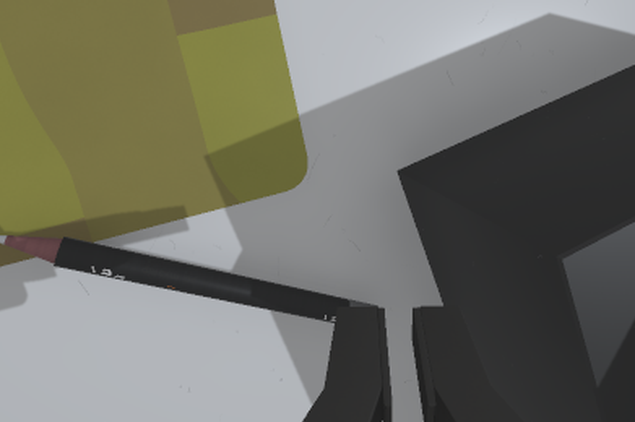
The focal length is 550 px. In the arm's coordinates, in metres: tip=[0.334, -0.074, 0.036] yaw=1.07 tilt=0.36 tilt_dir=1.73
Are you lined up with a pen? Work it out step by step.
Pen: pixel (179, 276)
Spot straight below the gripper: (321, 226)
Offset right in the image ~ -0.052 m
Offset up in the image ~ -0.009 m
Image right, in the arm's axes = (cos(yaw), sin(yaw)) = (cos(1.07), sin(1.07)) = (0.480, 0.877)
Image up, in the arm's axes = (-sin(yaw), cos(yaw)) = (-0.877, 0.480)
Move = offset right * image right + offset up * image up = -0.052 * (0.480, 0.877) + (-0.009) * (-0.877, 0.480) = (-0.017, -0.050) m
Goal = tip + move = (0.334, -0.074) + (-0.017, -0.050) = (0.317, -0.124) m
Distance to move = sqrt((-0.017)**2 + (-0.050)**2) = 0.053 m
Lined up (within 0.02 m)? 0.053 >= 0.02, so no
